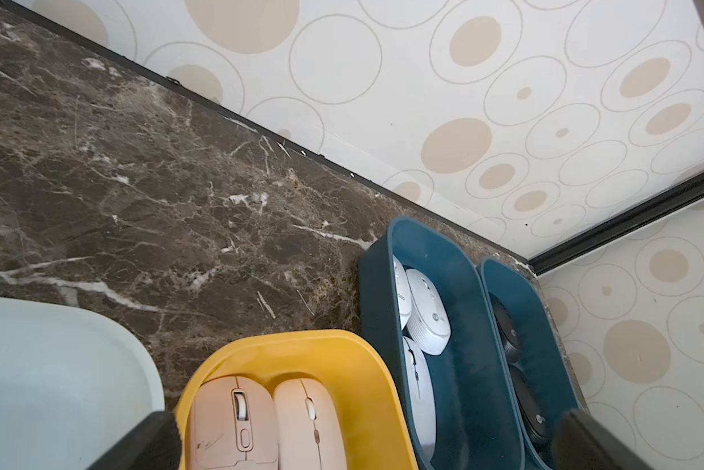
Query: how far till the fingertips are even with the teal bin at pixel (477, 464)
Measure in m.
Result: 0.172 meters
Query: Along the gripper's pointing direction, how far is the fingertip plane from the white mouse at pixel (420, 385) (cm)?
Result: 19.8 centimeters
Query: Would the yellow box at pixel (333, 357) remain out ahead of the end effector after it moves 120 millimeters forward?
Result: Yes
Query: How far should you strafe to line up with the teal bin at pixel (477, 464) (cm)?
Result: 11.2 centimeters to the right
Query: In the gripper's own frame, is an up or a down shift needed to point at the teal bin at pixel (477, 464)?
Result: Down
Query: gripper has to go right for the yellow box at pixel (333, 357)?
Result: No
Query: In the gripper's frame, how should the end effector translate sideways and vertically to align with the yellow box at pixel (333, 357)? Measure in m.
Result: 0.025 meters to the left / 0.145 meters down
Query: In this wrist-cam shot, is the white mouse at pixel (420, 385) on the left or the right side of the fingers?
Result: Right
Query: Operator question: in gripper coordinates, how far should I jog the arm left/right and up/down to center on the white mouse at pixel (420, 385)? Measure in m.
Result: 0.054 meters to the right / 0.216 meters down
